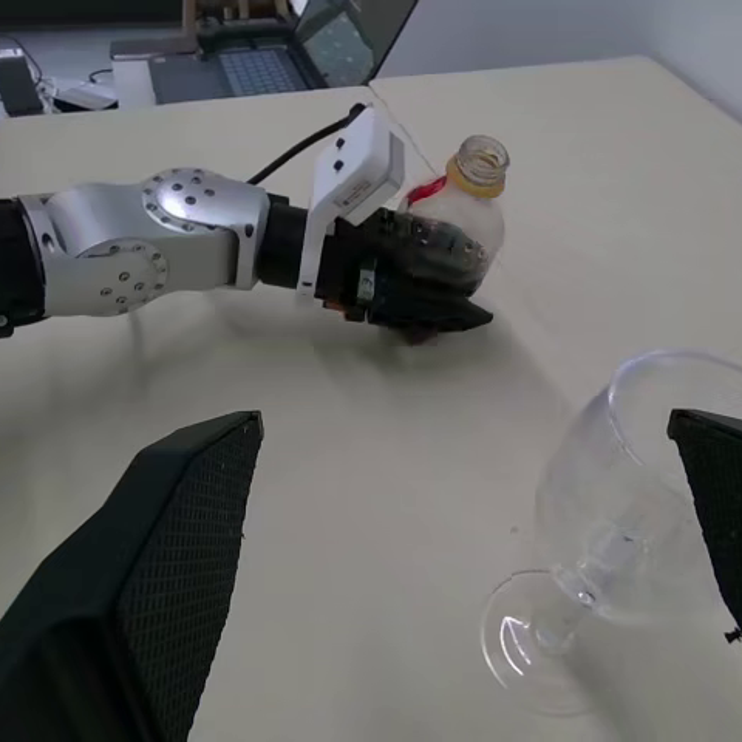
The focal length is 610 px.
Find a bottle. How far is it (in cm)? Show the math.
Pixel: (455, 209)
Edge pixels: (429, 263), (497, 142)
Size in pixels = √((497 − 429)² + (263 − 142)²) = 139 px
Actual size ≈ 8.0 cm
Distance from the camera = focal length × actual size / size in pixels = 610 × 8.0 / 139 = 35.1 cm
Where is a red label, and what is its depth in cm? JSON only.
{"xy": [435, 186], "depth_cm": 36.3}
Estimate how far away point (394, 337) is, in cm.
43.4
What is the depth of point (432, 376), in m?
0.413
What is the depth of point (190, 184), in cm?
33.4
